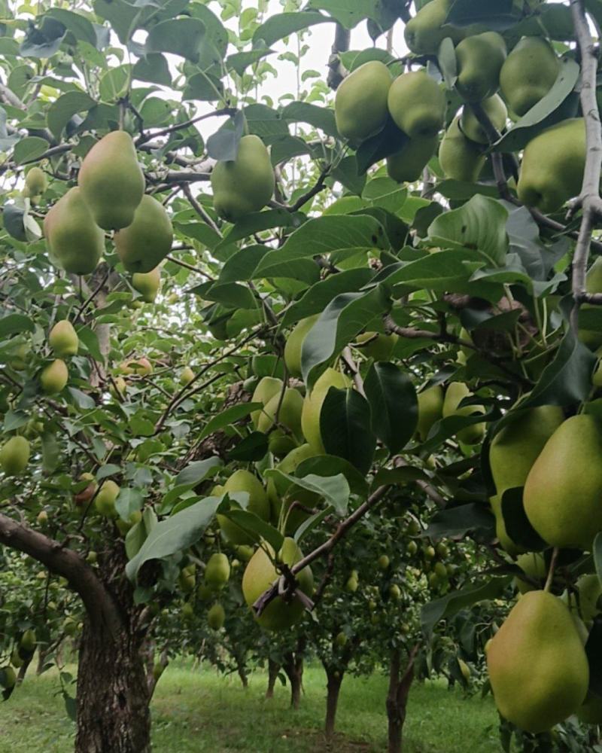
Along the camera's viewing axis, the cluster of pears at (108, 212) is 98.3 centimetres out.
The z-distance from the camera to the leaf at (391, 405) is 90.9 centimetres.
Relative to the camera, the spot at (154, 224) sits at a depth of 103.9 centimetres.
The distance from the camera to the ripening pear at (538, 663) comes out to 76.5 centimetres.
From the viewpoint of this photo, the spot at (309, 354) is 77.6 centimetres away.
